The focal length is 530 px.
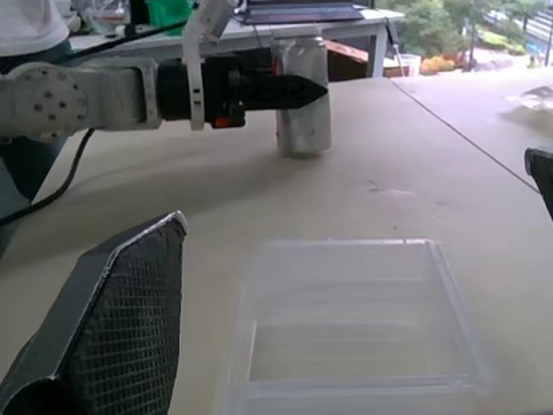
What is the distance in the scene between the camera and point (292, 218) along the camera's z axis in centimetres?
38.5

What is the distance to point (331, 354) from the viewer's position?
0.253m

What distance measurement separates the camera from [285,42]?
447mm

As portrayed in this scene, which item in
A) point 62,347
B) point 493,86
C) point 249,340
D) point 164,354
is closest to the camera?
point 62,347

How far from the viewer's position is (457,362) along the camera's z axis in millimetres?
244

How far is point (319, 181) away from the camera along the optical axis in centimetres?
44.7

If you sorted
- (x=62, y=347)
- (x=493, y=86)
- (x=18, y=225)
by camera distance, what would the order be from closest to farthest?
1. (x=62, y=347)
2. (x=18, y=225)
3. (x=493, y=86)

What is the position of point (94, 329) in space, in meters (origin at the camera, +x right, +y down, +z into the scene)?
(-0.023, 0.015, 0.069)

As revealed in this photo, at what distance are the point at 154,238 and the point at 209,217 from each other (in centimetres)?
29.7

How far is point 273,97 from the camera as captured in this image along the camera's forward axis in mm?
437

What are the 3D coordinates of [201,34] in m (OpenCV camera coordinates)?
(-0.061, -0.143, 0.430)

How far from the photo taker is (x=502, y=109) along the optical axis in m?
0.586

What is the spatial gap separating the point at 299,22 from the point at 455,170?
95.4 centimetres

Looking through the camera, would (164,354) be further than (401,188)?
No

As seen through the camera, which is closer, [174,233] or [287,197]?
[174,233]

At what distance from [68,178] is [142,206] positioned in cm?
8.8

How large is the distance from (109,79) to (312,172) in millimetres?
184

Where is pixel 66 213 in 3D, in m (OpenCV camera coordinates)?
(-0.157, 0.004, 0.405)

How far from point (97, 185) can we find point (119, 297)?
394mm

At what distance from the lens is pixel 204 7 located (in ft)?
1.409

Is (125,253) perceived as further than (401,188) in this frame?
No

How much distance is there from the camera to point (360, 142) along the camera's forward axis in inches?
21.12

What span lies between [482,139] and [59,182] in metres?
0.399
